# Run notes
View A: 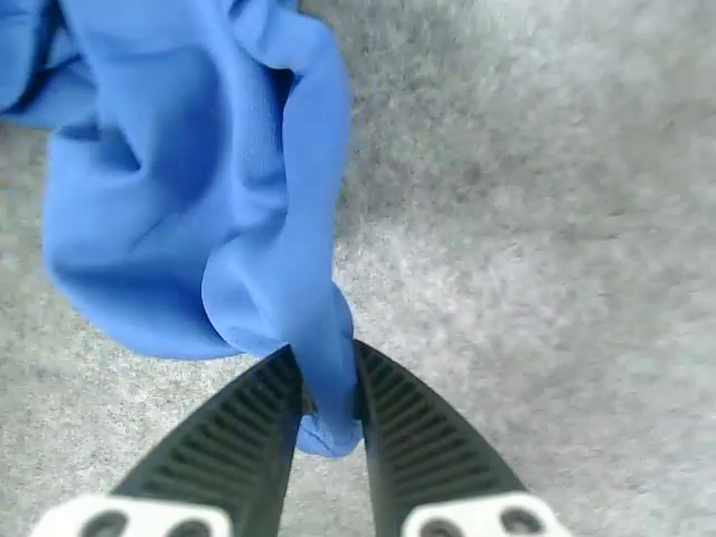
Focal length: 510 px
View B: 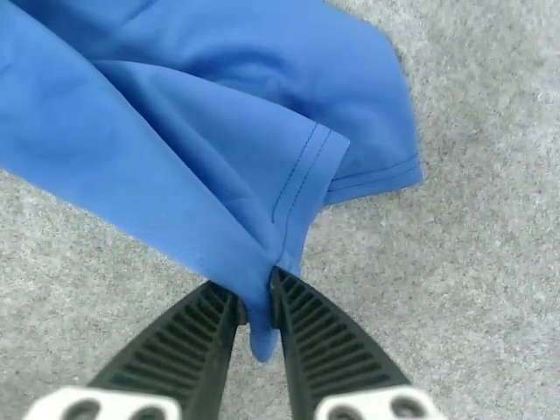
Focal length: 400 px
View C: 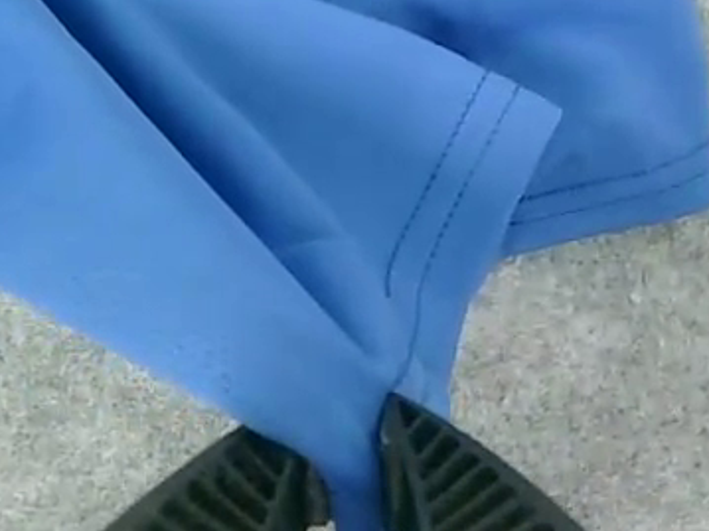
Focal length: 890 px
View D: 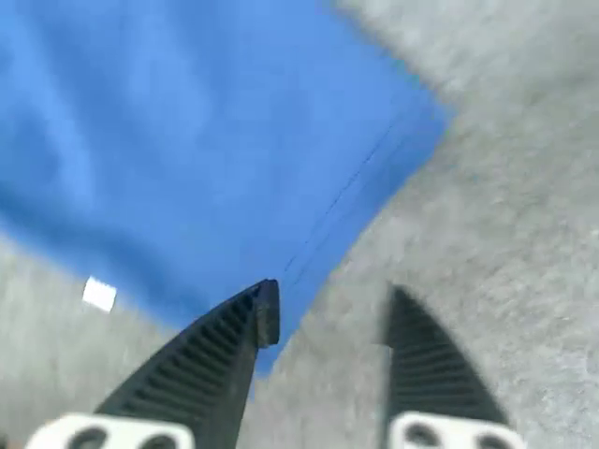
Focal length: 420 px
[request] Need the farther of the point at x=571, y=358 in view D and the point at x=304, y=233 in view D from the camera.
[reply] The point at x=571, y=358 in view D
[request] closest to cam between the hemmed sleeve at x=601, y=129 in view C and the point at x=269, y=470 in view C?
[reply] The point at x=269, y=470 in view C
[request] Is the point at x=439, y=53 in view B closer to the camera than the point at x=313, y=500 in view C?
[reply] Nope
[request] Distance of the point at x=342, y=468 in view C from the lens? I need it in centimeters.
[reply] Roughly 12.6 cm
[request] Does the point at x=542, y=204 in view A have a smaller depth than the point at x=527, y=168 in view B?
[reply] Yep
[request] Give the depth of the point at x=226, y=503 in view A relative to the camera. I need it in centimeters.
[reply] Roughly 8.0 cm
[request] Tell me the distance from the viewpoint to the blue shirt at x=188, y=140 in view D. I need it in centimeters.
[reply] Roughly 18.7 cm
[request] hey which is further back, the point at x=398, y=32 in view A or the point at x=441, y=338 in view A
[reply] The point at x=441, y=338 in view A
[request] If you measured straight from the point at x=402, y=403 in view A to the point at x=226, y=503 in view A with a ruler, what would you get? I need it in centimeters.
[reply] Roughly 4.1 cm
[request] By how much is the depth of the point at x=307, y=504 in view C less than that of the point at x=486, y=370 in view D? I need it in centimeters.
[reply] 12.2 cm
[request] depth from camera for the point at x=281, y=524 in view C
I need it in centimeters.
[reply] Roughly 10.8 cm
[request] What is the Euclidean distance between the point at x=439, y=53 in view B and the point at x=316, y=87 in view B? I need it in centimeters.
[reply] Roughly 9.0 cm
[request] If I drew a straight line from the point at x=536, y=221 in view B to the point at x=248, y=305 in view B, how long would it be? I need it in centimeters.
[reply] Roughly 24.6 cm
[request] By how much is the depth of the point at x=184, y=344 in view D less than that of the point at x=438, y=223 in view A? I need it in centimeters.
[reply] 12.5 cm
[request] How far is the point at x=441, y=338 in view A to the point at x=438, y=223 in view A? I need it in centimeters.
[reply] Roughly 5.6 cm
